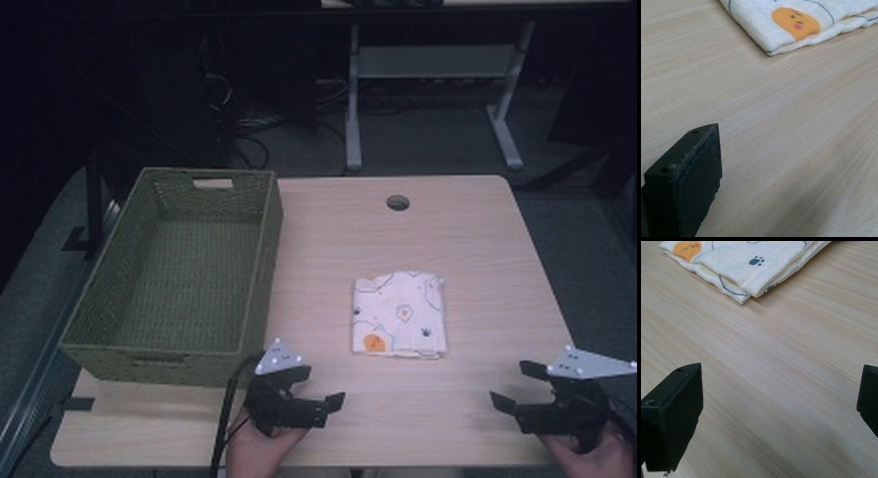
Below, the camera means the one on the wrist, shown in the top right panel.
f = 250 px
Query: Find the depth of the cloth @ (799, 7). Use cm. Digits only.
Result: 18.6
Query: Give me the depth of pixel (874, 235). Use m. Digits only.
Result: 0.116
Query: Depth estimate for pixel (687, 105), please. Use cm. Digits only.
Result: 13.3
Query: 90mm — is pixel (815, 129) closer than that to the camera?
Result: no
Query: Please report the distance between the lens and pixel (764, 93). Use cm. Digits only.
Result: 14.8
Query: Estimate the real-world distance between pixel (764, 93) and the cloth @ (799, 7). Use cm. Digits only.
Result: 8.2
